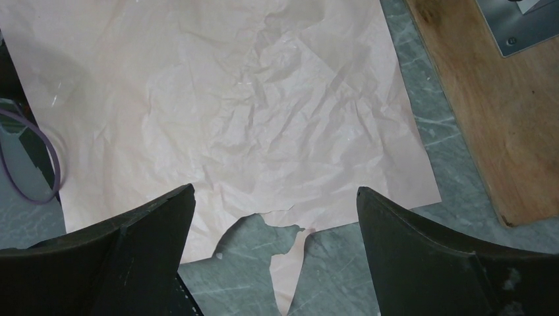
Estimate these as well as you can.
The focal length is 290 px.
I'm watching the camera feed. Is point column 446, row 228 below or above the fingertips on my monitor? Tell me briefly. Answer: In the photo, point column 446, row 228 is below the fingertips.
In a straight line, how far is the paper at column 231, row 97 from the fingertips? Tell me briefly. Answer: Straight-line range from the fingertips to the paper at column 231, row 97: 10.5 in.
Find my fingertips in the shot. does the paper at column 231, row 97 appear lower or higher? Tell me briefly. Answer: The paper at column 231, row 97 is higher in the shot.
